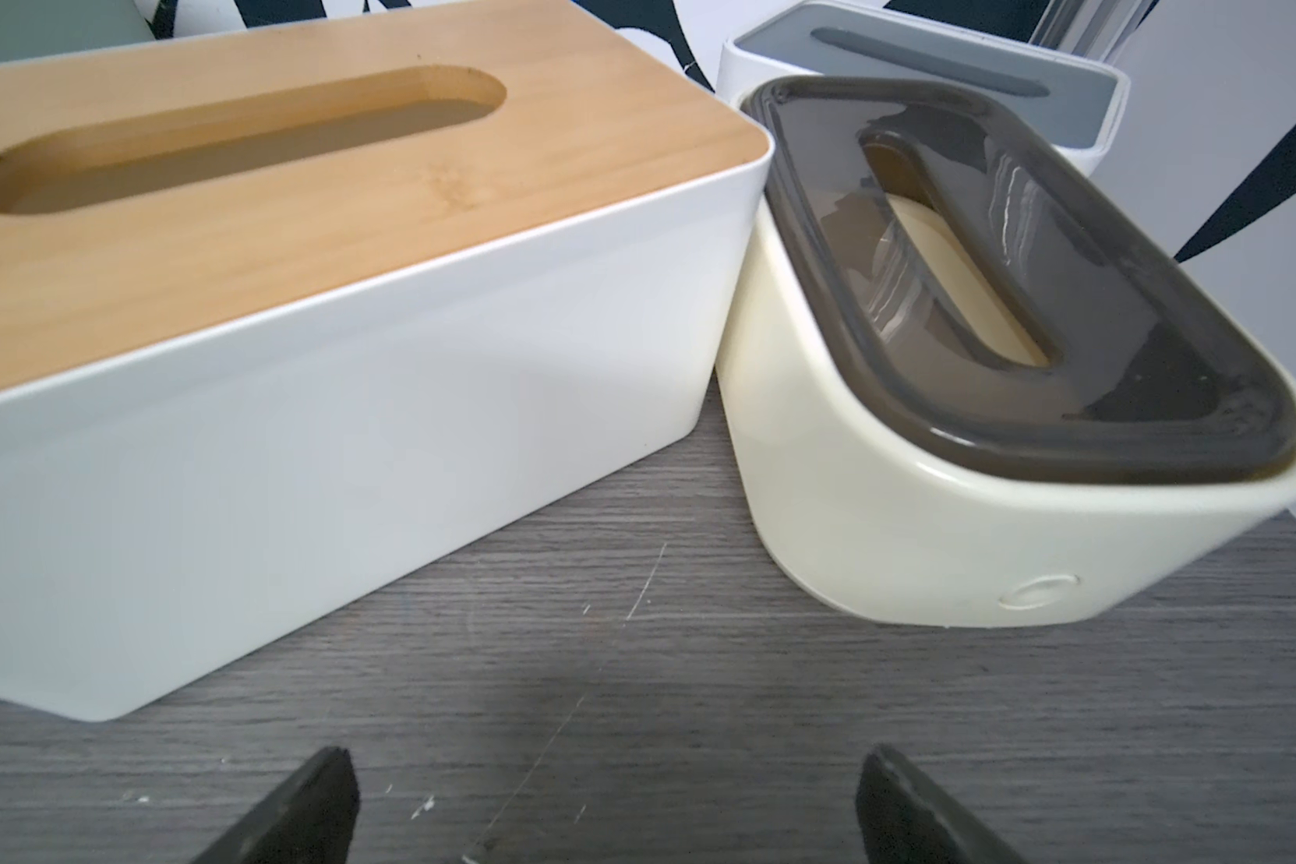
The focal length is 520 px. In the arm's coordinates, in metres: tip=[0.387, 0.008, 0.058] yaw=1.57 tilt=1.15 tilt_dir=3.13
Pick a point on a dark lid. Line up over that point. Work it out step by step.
Dark lid: pixel (1012, 341)
Spot straight below the gripper: (615, 815)
Offset right in the image ≈ 0.098 m
Offset up in the image ≈ 0.086 m
Image right, in the arm's axes = (cos(yaw), sin(yaw)) = (cos(1.57), sin(1.57)) = (0.001, 1.000)
Image up, in the arm's axes = (-sin(yaw), cos(yaw)) = (-1.000, 0.001)
Move = offset right · image right + offset up · image up = 0.098 · (0.001, 1.000) + 0.086 · (-1.000, 0.001) = (-0.086, 0.098) m
Target = tip + move = (0.387, 0.008) + (-0.086, 0.098) = (0.301, 0.106) m
Length of the move = √((-0.086)² + 0.098²) = 0.130 m
Lined up before the move (within 0.02 m)? 0.130 ≥ 0.02, so no
